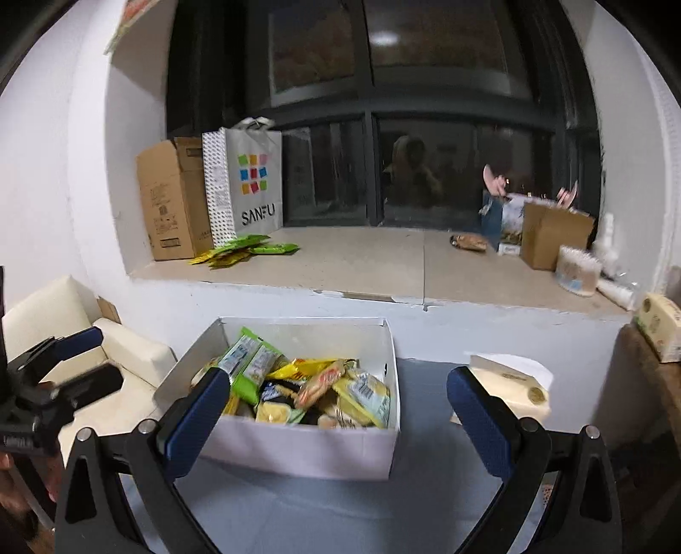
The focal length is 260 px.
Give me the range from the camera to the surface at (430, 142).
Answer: 29.8 inches.
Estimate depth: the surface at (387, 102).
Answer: 27.7 inches.
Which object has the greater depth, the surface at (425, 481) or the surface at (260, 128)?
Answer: The surface at (260, 128).
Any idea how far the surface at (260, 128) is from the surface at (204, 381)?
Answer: 36.9 inches.
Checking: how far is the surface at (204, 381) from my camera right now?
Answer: 3.7 inches.
